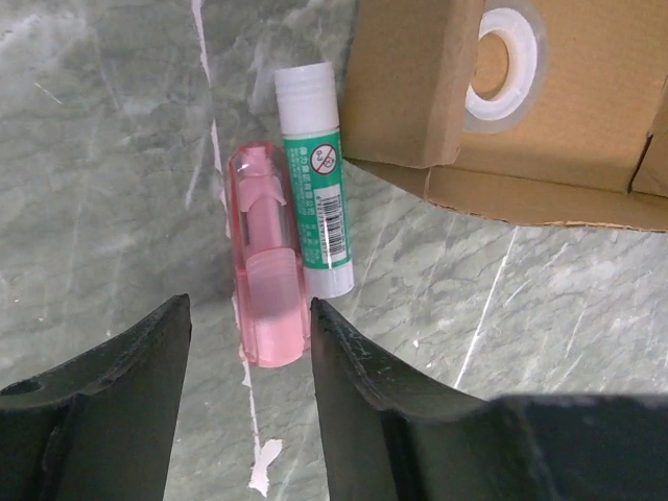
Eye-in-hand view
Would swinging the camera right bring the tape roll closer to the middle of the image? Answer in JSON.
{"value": "yes"}
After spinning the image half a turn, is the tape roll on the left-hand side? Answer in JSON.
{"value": "yes"}
